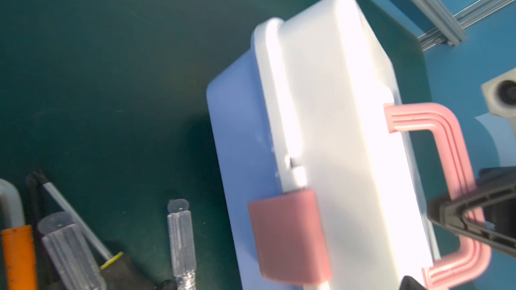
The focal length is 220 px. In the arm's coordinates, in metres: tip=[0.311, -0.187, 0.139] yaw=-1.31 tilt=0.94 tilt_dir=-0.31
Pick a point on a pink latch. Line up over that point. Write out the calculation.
Pink latch: pixel (289, 236)
Going straight down, the gripper lands at: (197, 253)
Offset right in the picture ≈ 0.016 m
Offset up in the picture ≈ 0.016 m
Picture right, in the arm's axes = (cos(yaw), sin(yaw)) = (cos(-1.31), sin(-1.31)) = (0.258, -0.966)
Picture up, in the arm's axes = (-sin(yaw), cos(yaw)) = (0.966, 0.258)
Move = offset right × picture right + offset up × picture up = 0.016 × (0.258, -0.966) + 0.016 × (0.966, 0.258) = (0.020, -0.011) m
Goal = tip + move = (0.311, -0.187) + (0.020, -0.011) = (0.331, -0.198) m
Length of the move = √(0.020² + (-0.011)²) = 0.023 m
Lined up already (within 0.02 m)? 0.023 ≥ 0.02, so no
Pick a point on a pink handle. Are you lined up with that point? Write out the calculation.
Pink handle: pixel (451, 144)
Going straight down, the gripper lands at: (197, 253)
Offset right in the picture ≈ 0.114 m
Offset up in the picture ≈ 0.071 m
Picture right, in the arm's axes = (cos(yaw), sin(yaw)) = (cos(-1.31), sin(-1.31)) = (0.258, -0.966)
Picture up, in the arm's axes = (-sin(yaw), cos(yaw)) = (0.966, 0.258)
Move = offset right × picture right + offset up × picture up = 0.114 × (0.258, -0.966) + 0.071 × (0.966, 0.258) = (0.098, -0.092) m
Goal = tip + move = (0.311, -0.187) + (0.098, -0.092) = (0.409, -0.279) m
Length of the move = √(0.098² + (-0.092)²) = 0.134 m
Lined up (within 0.02 m)? 0.134 ≥ 0.02, so no
